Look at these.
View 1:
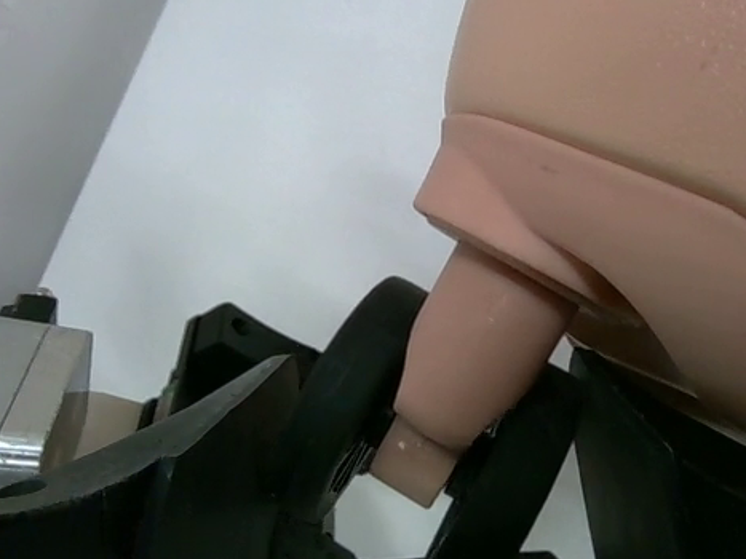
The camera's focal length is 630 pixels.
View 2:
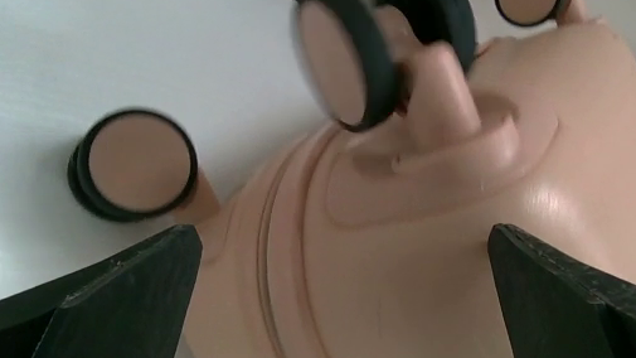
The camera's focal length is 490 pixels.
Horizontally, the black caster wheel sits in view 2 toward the left.
